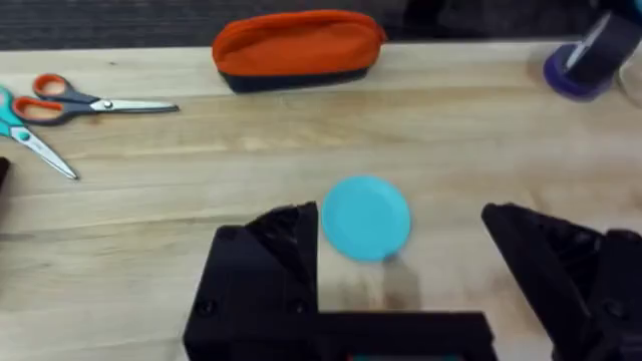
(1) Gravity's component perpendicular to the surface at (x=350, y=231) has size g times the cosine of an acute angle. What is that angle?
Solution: 2 deg
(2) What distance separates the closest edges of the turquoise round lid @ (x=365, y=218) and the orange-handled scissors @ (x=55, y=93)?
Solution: 9.6 inches
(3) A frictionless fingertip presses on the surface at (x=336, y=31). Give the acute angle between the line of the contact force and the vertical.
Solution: 58 deg
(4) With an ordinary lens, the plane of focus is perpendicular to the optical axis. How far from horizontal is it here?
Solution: 23 deg
